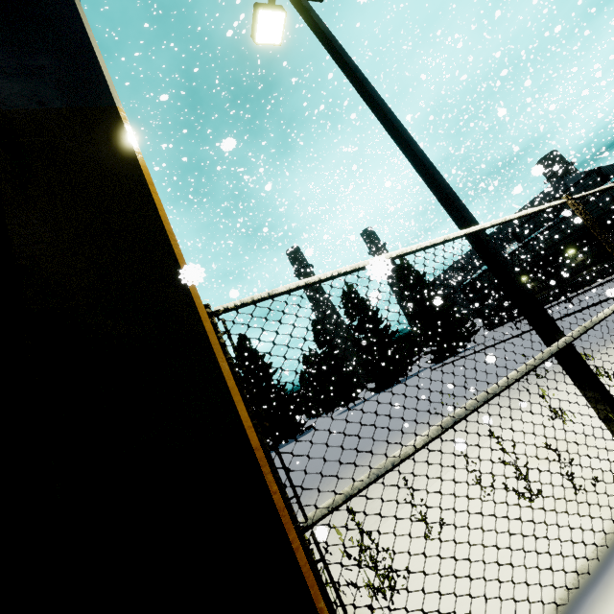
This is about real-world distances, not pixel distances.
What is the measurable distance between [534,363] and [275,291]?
2672mm

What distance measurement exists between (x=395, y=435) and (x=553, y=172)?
9587cm

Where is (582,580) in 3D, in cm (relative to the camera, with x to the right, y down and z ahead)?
(204, 203, 227)

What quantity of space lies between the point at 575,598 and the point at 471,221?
12.6ft

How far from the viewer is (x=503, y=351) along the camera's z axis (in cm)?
1766

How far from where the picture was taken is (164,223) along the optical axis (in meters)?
2.31

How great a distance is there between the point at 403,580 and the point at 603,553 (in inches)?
71.2

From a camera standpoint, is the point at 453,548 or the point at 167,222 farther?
the point at 453,548

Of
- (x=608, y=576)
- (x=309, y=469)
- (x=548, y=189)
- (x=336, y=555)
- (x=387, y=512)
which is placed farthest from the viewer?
(x=548, y=189)

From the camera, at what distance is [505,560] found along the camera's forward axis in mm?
2824

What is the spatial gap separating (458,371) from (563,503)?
57.0 feet

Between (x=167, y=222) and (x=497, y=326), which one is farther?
(x=497, y=326)

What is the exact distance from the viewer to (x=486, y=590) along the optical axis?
102 inches

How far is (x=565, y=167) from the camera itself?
75062 millimetres

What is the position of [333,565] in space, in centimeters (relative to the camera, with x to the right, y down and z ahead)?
(36, 353, 419)

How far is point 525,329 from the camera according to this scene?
21672mm

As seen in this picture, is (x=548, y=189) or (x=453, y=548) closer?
(x=453, y=548)

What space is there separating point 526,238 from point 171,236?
49127 mm

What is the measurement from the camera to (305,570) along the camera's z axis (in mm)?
1646

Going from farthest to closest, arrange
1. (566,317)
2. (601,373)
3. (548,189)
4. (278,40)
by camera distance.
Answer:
1. (566,317)
2. (548,189)
3. (278,40)
4. (601,373)

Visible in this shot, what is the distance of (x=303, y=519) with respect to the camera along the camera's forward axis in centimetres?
197

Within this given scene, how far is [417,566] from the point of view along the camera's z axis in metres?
3.32

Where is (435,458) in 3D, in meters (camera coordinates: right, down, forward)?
(2.80, 3.30, 6.70)
